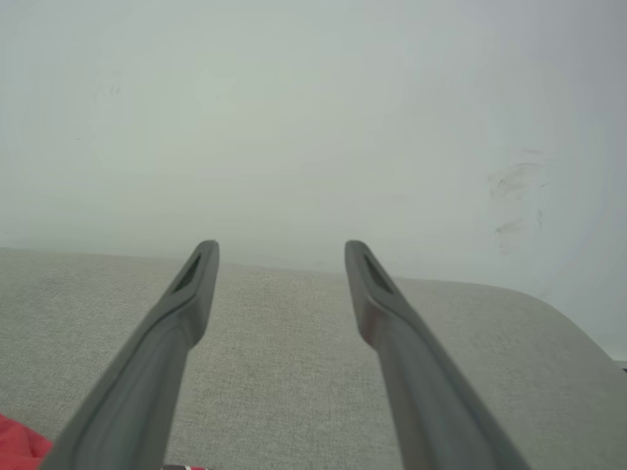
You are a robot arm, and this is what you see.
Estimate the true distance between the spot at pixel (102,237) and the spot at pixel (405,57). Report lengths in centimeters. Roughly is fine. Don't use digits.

seventy-two centimetres

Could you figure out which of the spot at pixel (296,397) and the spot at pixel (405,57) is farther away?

the spot at pixel (405,57)

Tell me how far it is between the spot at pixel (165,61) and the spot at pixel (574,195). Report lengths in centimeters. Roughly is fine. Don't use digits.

seventy-eight centimetres

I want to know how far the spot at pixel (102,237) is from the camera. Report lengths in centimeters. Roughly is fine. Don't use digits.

sixty-nine centimetres

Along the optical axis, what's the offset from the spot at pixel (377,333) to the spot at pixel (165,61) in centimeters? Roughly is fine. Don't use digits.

forty-five centimetres

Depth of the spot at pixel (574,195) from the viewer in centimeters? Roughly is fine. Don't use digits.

sixty-two centimetres

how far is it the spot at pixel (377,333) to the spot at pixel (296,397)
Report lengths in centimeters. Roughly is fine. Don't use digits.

twenty-three centimetres

